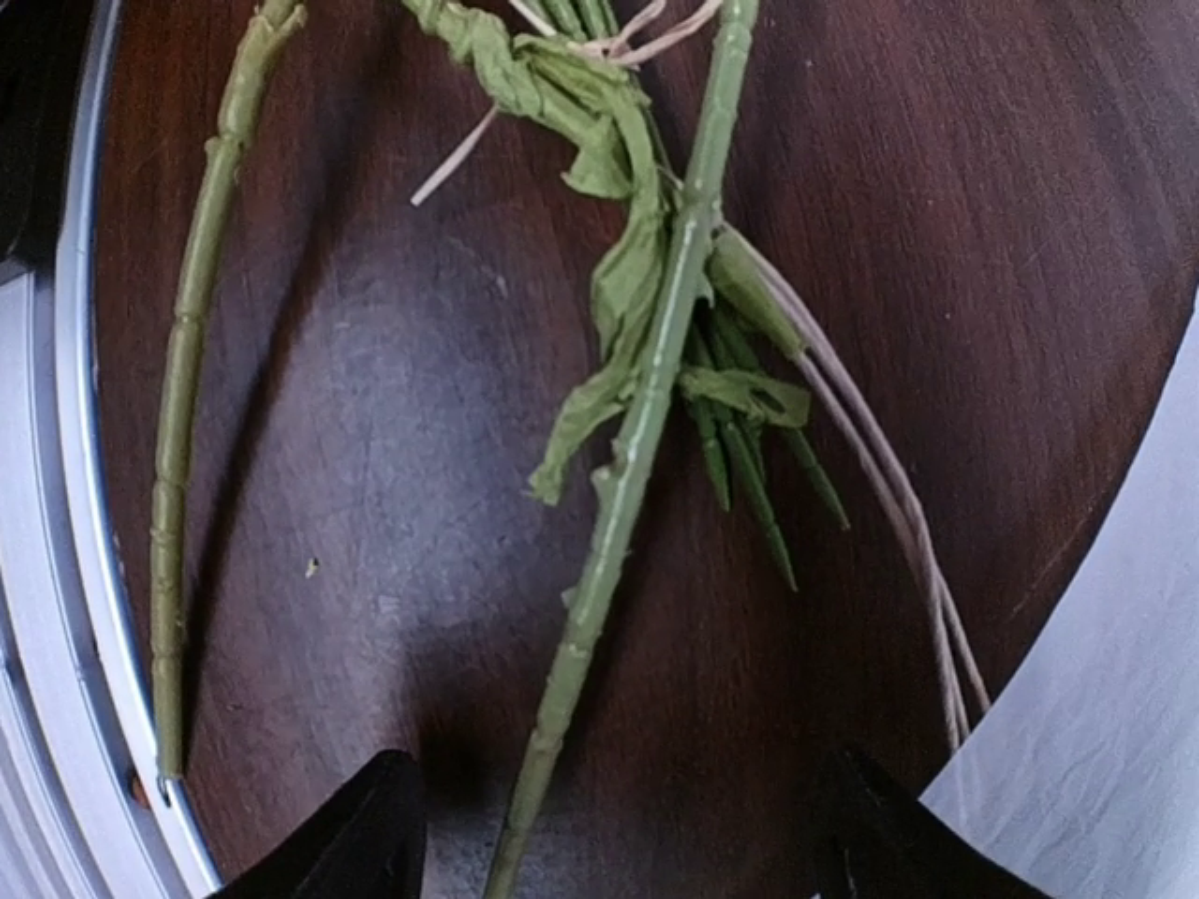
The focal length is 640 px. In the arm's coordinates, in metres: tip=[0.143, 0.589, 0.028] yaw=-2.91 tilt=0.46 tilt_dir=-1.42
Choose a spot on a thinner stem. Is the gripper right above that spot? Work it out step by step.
Thinner stem: at (188, 412)
Going straight down, the gripper lands at: (617, 765)
Error right in the picture ≈ -0.065 m
Error up in the picture ≈ 0.060 m
Picture right, in the arm's axes = (cos(yaw), sin(yaw)) = (cos(-2.91), sin(-2.91)) = (-0.973, -0.230)
Picture up, in the arm's axes = (-sin(yaw), cos(yaw)) = (0.230, -0.973)
Move = error right × picture right + error up × picture up = -0.065 × (-0.973, -0.230) + 0.060 × (0.230, -0.973) = (0.077, -0.043) m
New position = tip + move = (0.143, 0.589) + (0.077, -0.043) = (0.220, 0.546) m
Length of the move = √(0.077² + (-0.043)²) = 0.088 m
Lined up (within 0.02 m)? 0.088 ≥ 0.02, so no
